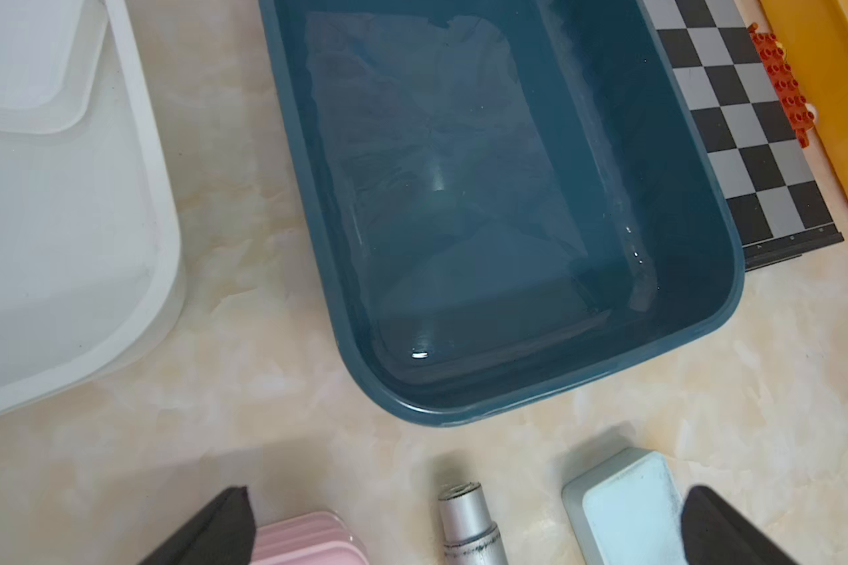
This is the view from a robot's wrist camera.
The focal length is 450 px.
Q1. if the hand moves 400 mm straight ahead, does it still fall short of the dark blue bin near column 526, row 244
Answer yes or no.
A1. No

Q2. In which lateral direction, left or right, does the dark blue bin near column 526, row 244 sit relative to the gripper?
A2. Right

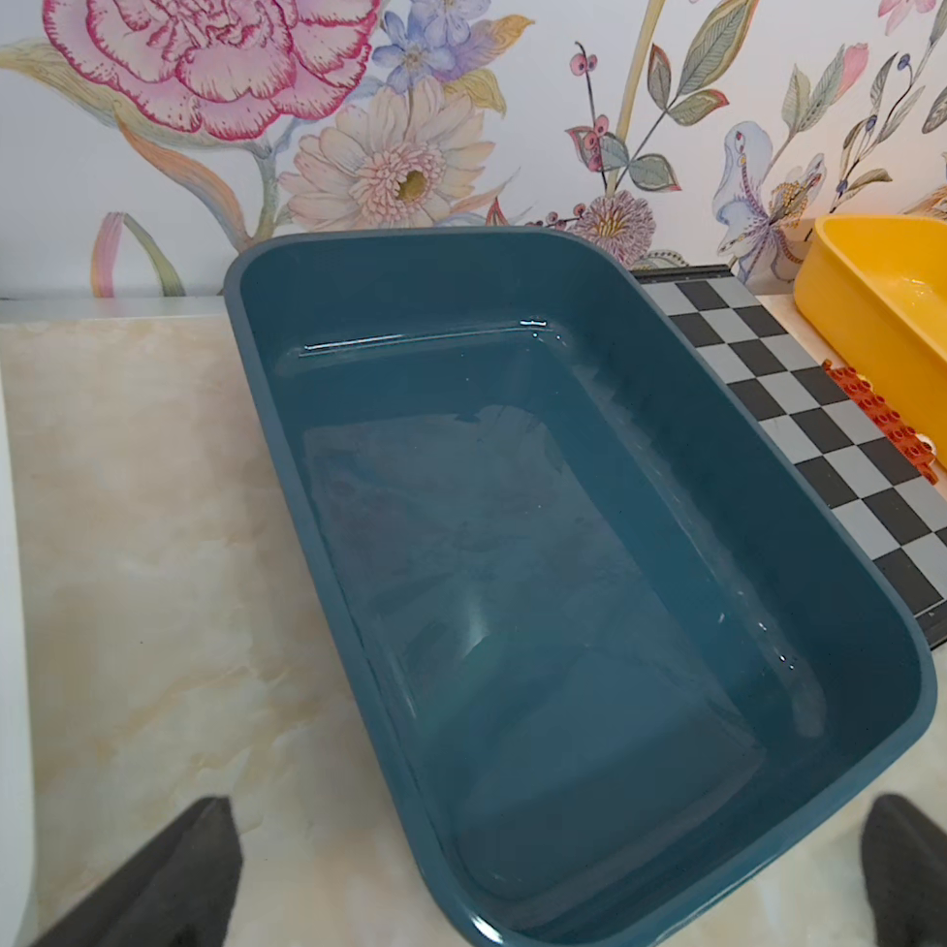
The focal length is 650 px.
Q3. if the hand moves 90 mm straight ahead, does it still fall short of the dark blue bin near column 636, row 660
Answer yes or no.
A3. Yes

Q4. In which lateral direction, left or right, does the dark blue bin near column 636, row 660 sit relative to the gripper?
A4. Right

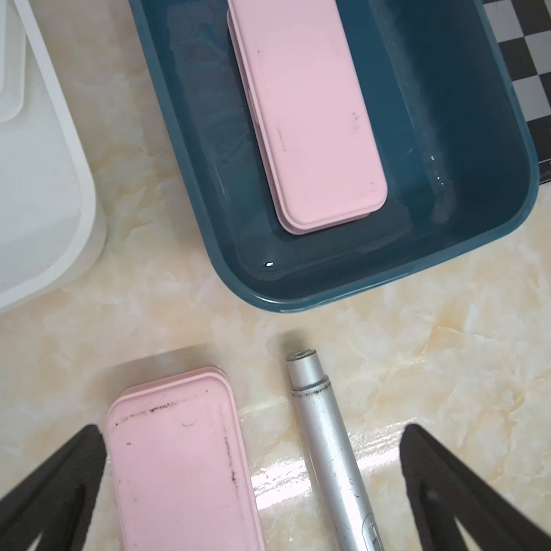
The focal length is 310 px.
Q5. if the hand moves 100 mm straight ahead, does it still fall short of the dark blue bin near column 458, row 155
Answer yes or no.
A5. Yes

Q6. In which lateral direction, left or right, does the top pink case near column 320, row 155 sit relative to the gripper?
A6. Right

